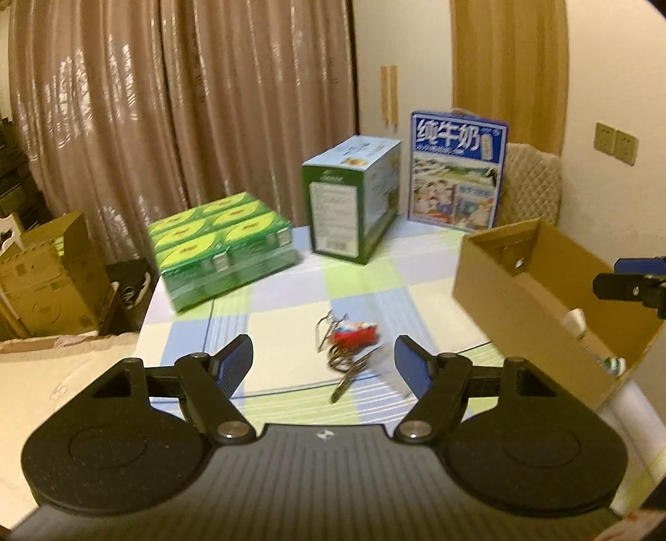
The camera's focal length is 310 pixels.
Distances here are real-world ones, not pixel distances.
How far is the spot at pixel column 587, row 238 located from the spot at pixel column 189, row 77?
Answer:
Approximately 172 centimeters.
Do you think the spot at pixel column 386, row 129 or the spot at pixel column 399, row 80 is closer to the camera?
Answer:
The spot at pixel column 399, row 80.
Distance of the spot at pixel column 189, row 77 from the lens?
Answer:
Approximately 112 centimeters.
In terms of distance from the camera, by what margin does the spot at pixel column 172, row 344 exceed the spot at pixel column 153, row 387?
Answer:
Approximately 39 centimeters.
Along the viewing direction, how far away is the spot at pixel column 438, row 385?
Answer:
Approximately 8 centimeters.
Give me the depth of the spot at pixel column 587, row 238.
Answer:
Approximately 78 centimeters.
